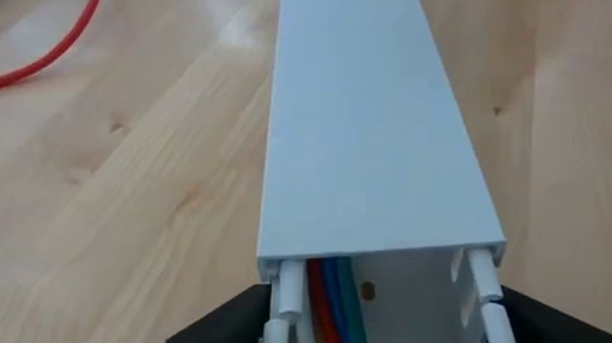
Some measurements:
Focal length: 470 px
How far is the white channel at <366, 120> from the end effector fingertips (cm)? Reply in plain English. From the fingertips, the distance to the white channel at <366, 120> comes to 5 centimeters.
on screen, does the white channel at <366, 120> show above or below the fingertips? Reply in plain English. The white channel at <366, 120> appears above the fingertips in the image.
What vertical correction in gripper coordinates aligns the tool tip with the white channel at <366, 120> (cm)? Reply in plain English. The up/down move of the end effector in its own frame that lines it up with the white channel at <366, 120> is 4 centimeters up.
